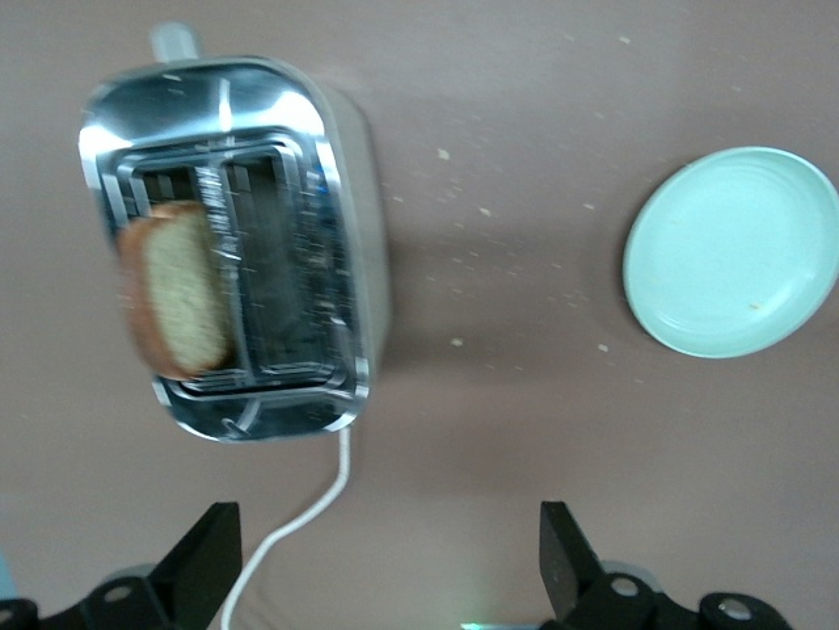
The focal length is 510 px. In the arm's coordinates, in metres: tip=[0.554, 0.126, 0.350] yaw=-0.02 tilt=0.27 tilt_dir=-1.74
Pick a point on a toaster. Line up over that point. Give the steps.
Toaster: at (234, 134)
Where the gripper would land: (427, 256)
Offset right in the image ≈ -0.103 m
Offset up in the image ≈ 0.117 m
Image right, in the arm's axes = (cos(yaw), sin(yaw)) = (cos(-0.02), sin(-0.02)) = (1.000, -0.020)
Image up, in the arm's axes = (-sin(yaw), cos(yaw)) = (0.020, 1.000)
Move = offset right × image right + offset up × image up = -0.103 × (1.000, -0.020) + 0.117 × (0.020, 1.000) = (-0.101, 0.119) m
Goal = tip + move = (0.554, 0.126) + (-0.101, 0.119) = (0.453, 0.245) m
Distance to move = √((-0.101)² + 0.119²) = 0.156 m
Lined up before the move (within 0.02 m)? 0.156 ≥ 0.02, so no
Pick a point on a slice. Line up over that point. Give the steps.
Slice: at (176, 301)
Where the gripper would land: (427, 256)
Offset right in the image ≈ -0.143 m
Offset up in the image ≈ 0.024 m (measured in the arm's xy plane; from this camera angle, the point appears below the landing spot)
Image right, in the arm's axes = (cos(yaw), sin(yaw)) = (cos(-0.02), sin(-0.02)) = (1.000, -0.020)
Image up, in the arm's axes = (-sin(yaw), cos(yaw)) = (0.020, 1.000)
Move = offset right × image right + offset up × image up = -0.143 × (1.000, -0.020) + 0.024 × (0.020, 1.000) = (-0.143, 0.027) m
Goal = tip + move = (0.554, 0.126) + (-0.143, 0.027) = (0.411, 0.153) m
Distance to move = √((-0.143)² + 0.027²) = 0.146 m
Lined up before the move (within 0.02 m)? 0.146 ≥ 0.02, so no
